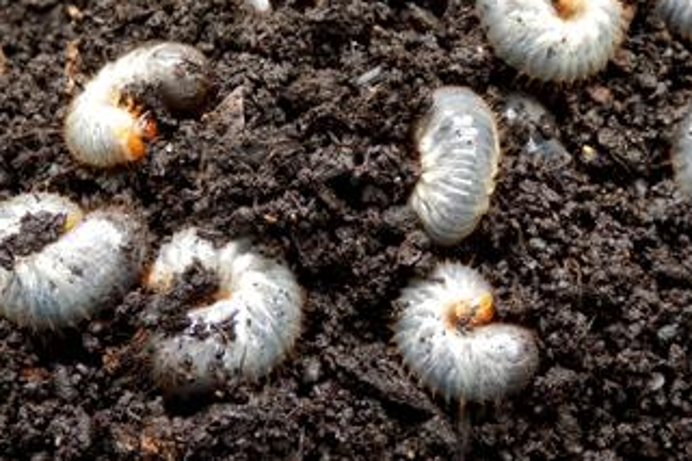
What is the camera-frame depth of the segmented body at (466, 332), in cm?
26.5
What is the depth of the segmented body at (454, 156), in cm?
28.5
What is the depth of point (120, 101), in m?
0.29
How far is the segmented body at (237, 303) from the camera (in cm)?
26.7
